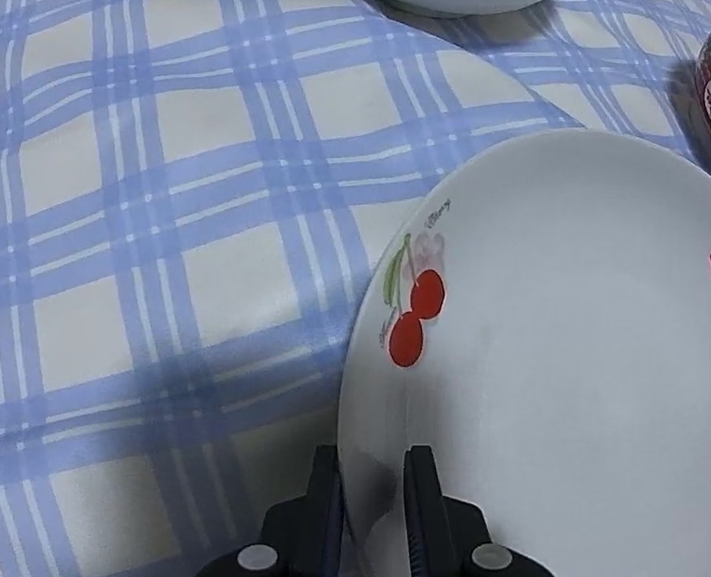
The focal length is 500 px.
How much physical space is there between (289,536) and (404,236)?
7.8 cm

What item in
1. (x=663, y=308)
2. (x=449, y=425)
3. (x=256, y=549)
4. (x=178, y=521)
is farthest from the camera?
(x=663, y=308)

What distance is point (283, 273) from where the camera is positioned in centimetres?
13.9

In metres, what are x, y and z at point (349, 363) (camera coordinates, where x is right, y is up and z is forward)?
(-0.002, -0.018, 0.118)

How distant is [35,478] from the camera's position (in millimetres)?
101

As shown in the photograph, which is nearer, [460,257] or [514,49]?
[460,257]

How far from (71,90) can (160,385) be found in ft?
0.36

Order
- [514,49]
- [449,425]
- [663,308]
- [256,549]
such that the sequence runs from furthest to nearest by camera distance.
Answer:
[514,49] > [663,308] > [449,425] > [256,549]

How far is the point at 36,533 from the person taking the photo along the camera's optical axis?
0.10m

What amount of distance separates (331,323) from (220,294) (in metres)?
0.03

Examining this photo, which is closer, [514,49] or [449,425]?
[449,425]

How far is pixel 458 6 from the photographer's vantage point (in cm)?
17.6

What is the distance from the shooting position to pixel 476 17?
20.3 cm

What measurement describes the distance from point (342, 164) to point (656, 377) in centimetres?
12.8

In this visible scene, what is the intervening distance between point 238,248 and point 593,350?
11.4cm

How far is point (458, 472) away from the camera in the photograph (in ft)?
0.43

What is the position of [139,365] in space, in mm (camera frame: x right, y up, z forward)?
(-60, -20, 128)

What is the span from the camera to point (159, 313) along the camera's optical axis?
133mm

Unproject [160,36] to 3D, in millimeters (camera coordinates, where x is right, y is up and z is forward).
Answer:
(-73, 95, 159)

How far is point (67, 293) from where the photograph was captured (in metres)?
0.13

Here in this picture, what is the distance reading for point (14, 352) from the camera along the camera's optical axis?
0.12 m

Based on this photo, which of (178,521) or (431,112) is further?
(431,112)

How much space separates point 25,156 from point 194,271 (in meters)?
0.08
